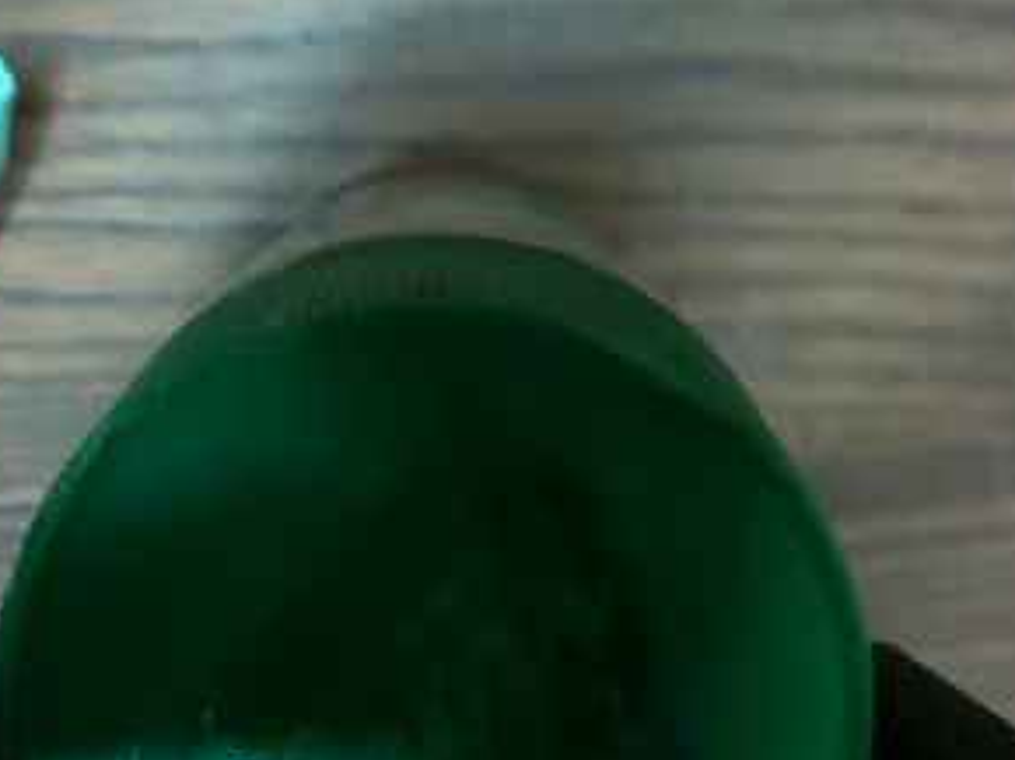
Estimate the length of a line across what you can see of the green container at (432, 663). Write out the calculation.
Real span ≈ 5.4 cm
Edges: (21, 552), (833, 546)
Apparent span = sqrt((833 - 21)^2 + (552 - 546)^2) = 812 px
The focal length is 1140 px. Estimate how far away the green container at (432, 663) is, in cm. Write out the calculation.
Depth = focal length * real span / apparent span = 1140 * 5.4 / 812 = 7.6 cm
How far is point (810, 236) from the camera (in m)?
0.162
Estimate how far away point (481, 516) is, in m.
0.076
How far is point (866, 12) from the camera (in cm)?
15.6
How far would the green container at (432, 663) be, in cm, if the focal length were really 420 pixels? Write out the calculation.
Depth = focal length * real span / apparent span = 420 * 5.4 / 812 = 2.8 cm
